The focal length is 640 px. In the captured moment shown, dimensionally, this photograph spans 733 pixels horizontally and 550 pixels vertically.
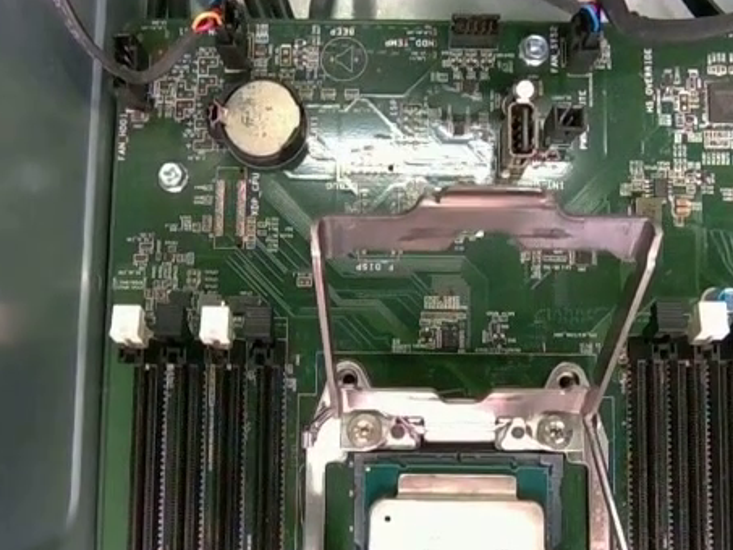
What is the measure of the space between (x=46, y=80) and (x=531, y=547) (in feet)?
0.50

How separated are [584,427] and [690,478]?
0.03m

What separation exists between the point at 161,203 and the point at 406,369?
0.254ft

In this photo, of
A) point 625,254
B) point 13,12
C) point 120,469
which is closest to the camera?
point 625,254

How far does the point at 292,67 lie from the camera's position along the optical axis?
17.6cm

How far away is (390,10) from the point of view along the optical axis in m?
0.19

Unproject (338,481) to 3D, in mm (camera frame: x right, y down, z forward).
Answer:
(-7, 51, 156)

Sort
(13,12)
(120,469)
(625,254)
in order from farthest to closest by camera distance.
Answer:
(120,469), (13,12), (625,254)

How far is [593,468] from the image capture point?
0.15 meters

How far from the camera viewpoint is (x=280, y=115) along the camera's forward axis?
168 millimetres

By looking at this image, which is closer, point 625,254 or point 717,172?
point 625,254

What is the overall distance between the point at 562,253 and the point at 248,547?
109 millimetres

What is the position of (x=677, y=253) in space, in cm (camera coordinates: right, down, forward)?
(8.1, -0.6, 16.2)

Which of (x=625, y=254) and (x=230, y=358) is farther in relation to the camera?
(x=230, y=358)

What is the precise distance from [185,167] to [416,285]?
0.07m

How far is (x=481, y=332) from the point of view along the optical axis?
0.531 ft

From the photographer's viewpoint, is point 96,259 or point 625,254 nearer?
point 625,254

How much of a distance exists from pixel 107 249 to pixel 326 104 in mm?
69

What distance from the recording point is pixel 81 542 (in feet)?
0.51

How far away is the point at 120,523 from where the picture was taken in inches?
6.18

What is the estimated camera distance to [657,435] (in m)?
0.15

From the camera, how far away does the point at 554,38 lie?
173mm

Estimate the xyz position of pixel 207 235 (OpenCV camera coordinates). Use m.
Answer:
(-0.041, -0.010, 0.170)
